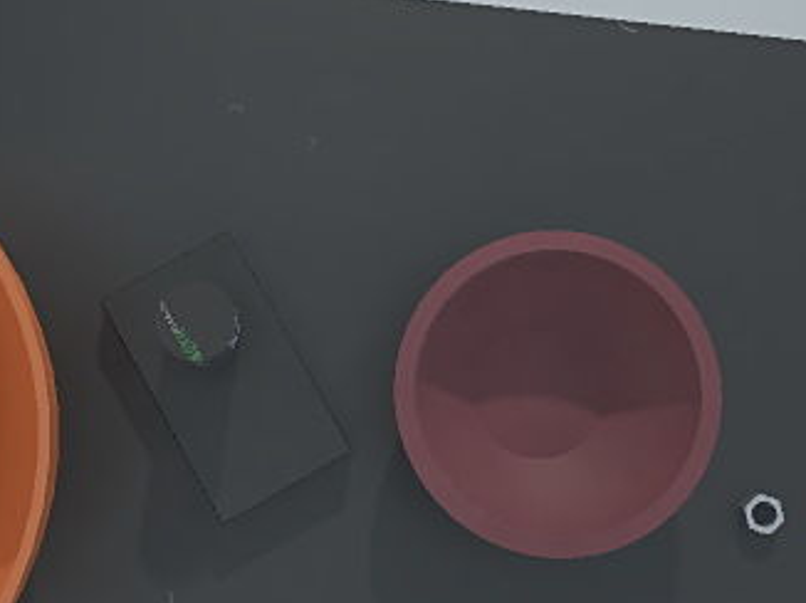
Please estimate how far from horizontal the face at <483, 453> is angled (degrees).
36

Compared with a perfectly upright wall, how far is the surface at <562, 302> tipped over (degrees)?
51

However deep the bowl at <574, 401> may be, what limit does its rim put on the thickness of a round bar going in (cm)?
7

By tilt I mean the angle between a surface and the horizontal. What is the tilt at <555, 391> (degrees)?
0

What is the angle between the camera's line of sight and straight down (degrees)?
8

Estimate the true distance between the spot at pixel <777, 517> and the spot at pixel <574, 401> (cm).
6

